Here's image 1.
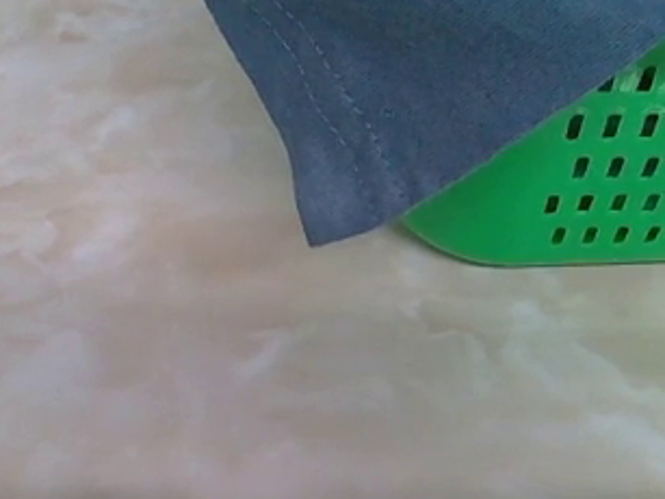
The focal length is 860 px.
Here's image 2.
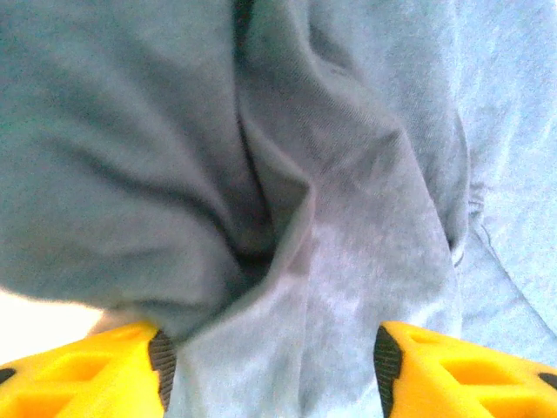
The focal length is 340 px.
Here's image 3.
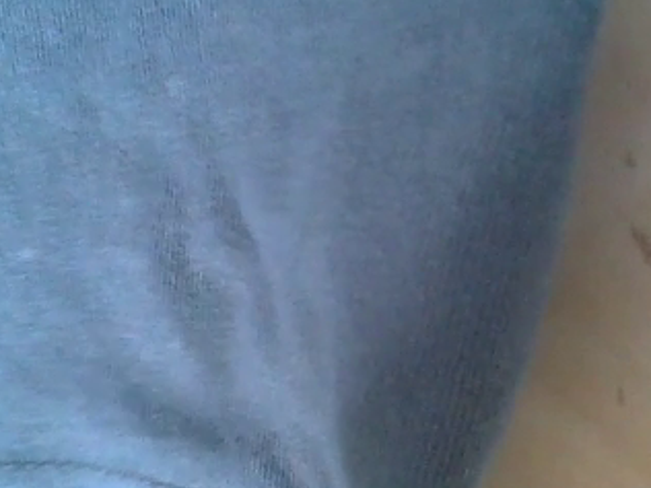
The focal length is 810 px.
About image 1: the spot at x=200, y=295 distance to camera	21.5cm
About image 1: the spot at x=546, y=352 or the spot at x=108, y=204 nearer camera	the spot at x=546, y=352
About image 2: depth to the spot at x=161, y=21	9.3cm
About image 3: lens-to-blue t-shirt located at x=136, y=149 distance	9.9cm
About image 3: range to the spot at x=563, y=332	8.4cm
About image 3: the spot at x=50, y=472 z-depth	13.4cm
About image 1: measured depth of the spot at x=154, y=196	24.3cm
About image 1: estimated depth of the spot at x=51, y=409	19.1cm
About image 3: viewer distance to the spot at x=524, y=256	7.7cm
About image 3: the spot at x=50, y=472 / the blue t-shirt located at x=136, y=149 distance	6.4cm
